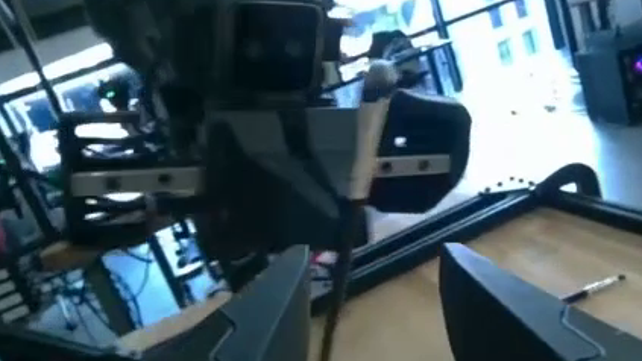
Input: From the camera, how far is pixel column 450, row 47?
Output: About 4.530 m.
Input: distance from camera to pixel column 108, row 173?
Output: About 0.202 m.
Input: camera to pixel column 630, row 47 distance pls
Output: About 2.966 m.
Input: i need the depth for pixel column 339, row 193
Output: About 0.170 m.
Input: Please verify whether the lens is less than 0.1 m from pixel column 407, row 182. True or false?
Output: False.
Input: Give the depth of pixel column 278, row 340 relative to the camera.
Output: About 0.069 m.
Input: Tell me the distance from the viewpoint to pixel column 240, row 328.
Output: About 0.068 m.
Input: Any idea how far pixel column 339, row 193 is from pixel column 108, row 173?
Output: About 0.098 m.
